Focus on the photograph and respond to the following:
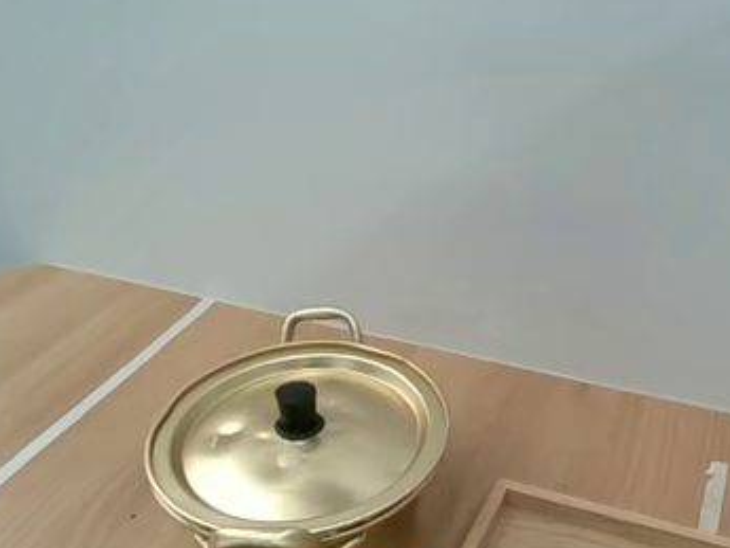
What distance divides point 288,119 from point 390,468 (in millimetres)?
291

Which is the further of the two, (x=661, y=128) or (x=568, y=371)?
(x=568, y=371)

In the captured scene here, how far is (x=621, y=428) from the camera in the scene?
0.565m

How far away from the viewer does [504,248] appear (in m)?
0.594

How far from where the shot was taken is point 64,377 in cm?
67.1

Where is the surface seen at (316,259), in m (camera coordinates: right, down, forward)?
(-0.037, -0.011, 0.682)

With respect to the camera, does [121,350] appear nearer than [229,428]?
No

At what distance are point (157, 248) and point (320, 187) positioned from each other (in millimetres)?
193

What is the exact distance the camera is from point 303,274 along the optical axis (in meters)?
0.697

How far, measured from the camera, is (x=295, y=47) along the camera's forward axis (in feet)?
1.952

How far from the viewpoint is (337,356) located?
0.537m

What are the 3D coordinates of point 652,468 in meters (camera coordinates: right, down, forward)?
(0.194, 0.131, 0.524)

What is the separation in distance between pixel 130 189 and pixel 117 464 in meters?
0.257

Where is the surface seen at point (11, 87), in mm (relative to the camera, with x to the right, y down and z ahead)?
(-283, -149, 739)

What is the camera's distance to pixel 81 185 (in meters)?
0.764

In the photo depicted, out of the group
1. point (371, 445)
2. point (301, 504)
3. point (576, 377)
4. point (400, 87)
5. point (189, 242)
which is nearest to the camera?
point (301, 504)

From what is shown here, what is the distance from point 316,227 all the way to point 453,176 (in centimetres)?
13.2

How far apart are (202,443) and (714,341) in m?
0.349

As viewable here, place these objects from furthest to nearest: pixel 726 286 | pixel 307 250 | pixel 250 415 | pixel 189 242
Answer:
pixel 189 242 > pixel 307 250 > pixel 726 286 > pixel 250 415

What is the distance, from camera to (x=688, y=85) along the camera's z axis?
1.572 feet

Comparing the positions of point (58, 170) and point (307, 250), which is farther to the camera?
point (58, 170)

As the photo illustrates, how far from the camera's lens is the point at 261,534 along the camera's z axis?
15.21 inches

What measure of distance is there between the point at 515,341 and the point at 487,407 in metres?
0.063
